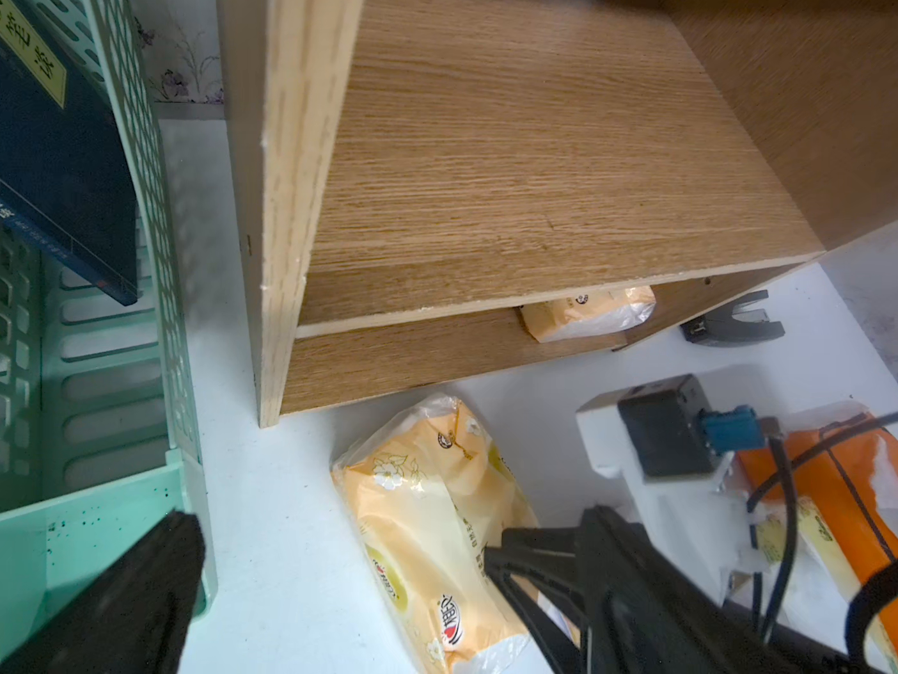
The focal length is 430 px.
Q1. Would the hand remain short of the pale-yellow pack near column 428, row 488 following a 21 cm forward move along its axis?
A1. no

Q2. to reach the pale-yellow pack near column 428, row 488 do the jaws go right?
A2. yes

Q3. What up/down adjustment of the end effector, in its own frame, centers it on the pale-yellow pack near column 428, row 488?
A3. 12.6 cm down

